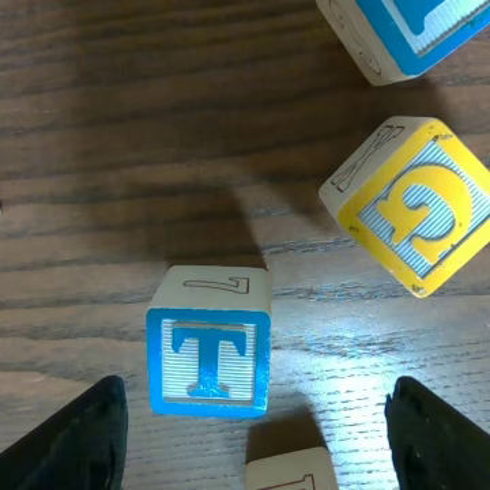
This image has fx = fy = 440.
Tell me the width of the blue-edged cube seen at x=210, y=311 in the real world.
I'd put it at 3 centimeters.

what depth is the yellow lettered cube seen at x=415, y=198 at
The depth is 10 centimeters.

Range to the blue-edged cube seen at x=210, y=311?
Maybe 10 centimeters.

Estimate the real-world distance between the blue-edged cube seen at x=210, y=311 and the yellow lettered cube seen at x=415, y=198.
About 5 centimeters.

